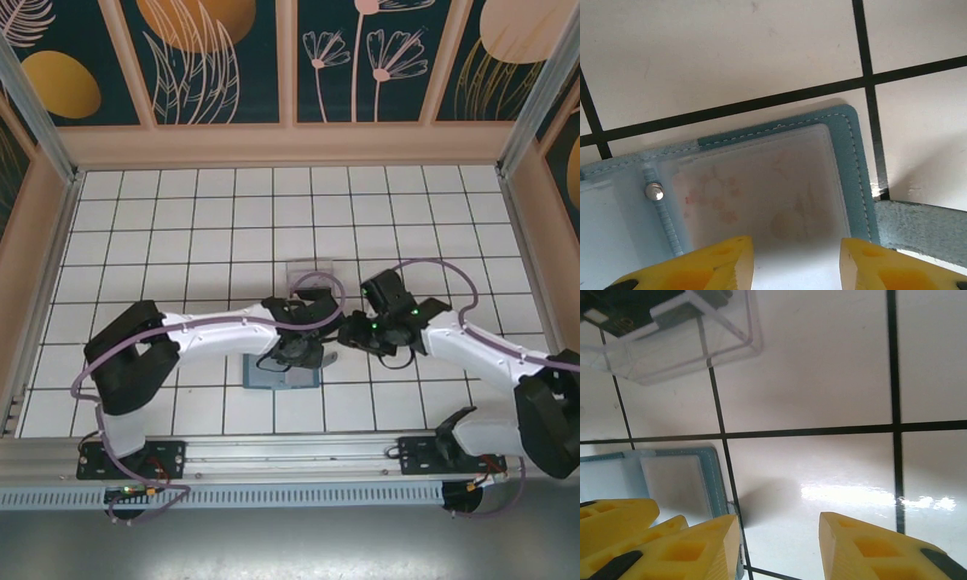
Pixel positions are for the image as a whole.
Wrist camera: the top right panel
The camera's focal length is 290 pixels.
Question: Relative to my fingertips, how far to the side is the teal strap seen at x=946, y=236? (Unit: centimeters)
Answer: Approximately 5.3 cm to the right.

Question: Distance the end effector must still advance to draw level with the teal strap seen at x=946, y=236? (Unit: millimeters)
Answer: 8 mm along the approach axis.

